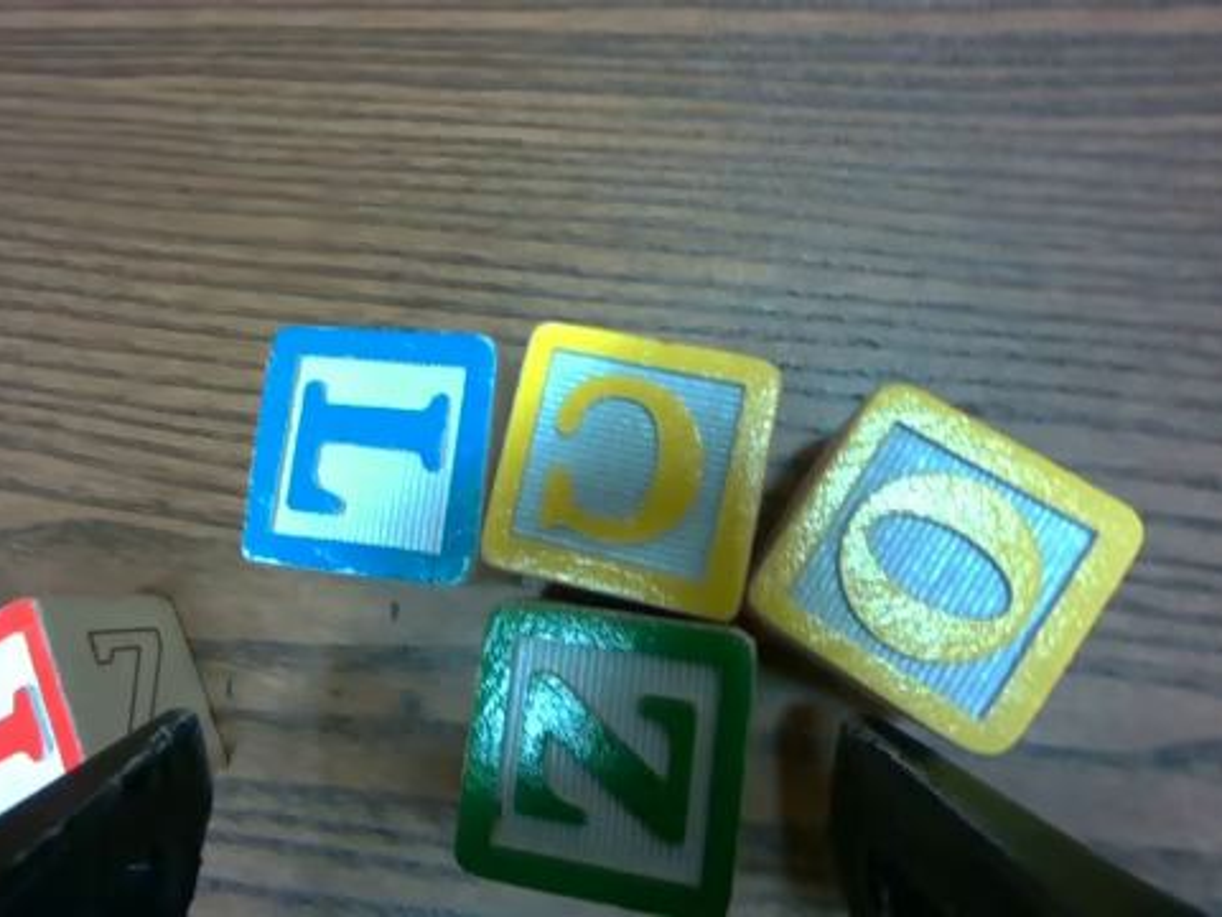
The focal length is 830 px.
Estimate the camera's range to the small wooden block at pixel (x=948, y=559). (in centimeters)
8.6 cm.
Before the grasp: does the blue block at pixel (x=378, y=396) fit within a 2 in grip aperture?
Yep.
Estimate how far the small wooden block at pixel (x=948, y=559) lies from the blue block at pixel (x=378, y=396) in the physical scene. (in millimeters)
66 mm.
